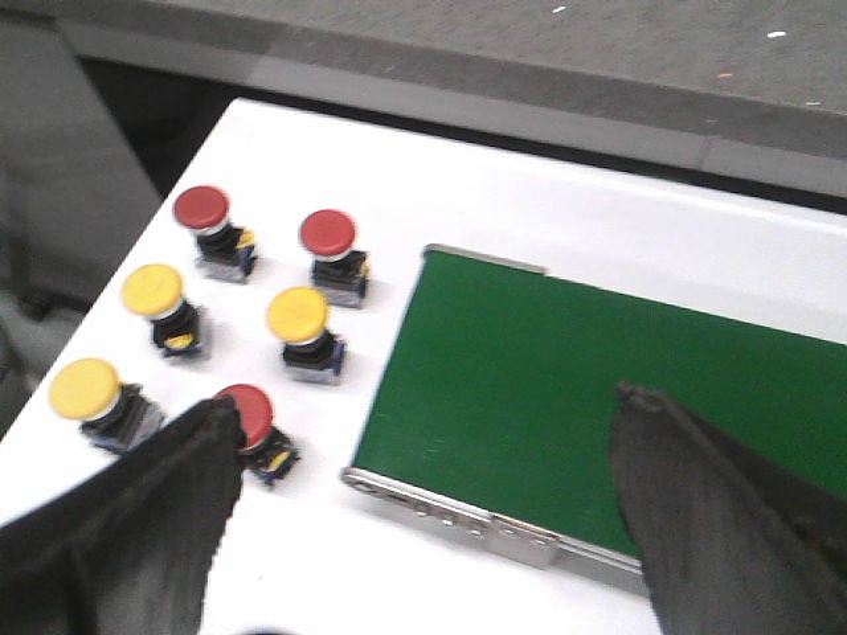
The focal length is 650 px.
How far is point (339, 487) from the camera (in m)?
0.406
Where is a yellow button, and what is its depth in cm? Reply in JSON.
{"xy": [84, 389], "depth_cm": 36.4}
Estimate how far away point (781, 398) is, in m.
0.356
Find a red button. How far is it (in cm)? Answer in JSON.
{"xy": [201, 208], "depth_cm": 43.7}
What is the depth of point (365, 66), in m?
0.535
